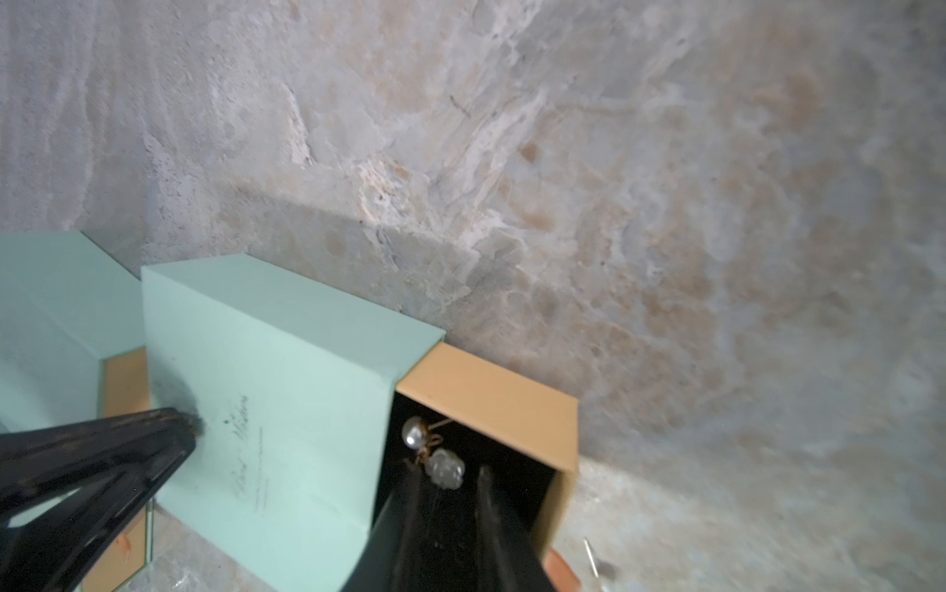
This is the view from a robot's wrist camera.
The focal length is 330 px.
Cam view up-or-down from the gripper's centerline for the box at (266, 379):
up
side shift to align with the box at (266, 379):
5.4 centimetres to the left
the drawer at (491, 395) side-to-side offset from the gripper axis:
1.0 centimetres to the right
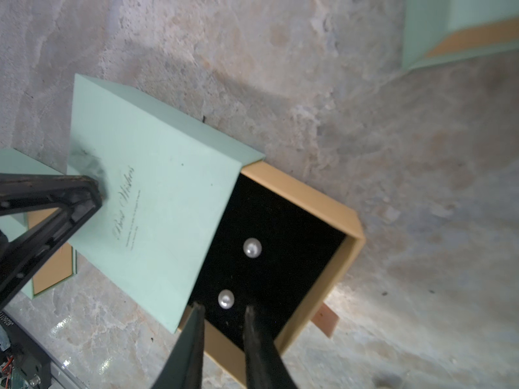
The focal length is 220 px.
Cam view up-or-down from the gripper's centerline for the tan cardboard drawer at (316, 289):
up
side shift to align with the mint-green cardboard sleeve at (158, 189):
3.2 centimetres to the left
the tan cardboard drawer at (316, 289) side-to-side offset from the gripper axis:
3.4 centimetres to the right
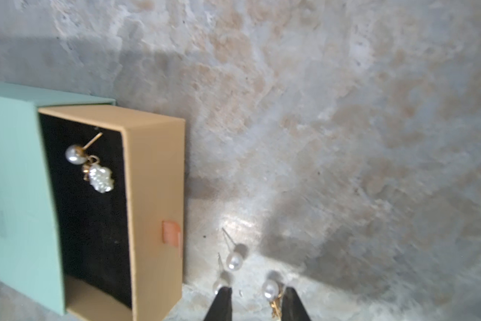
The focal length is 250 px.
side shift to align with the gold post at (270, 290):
0.4 centimetres to the right
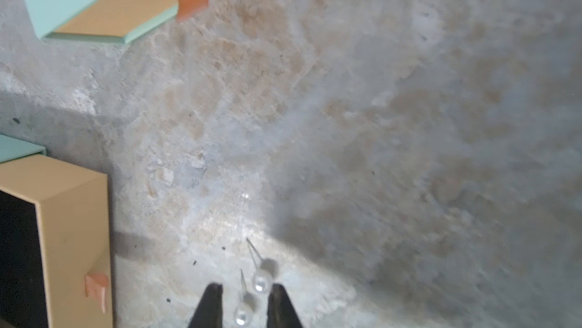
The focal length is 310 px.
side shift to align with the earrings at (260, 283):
0.4 centimetres to the right
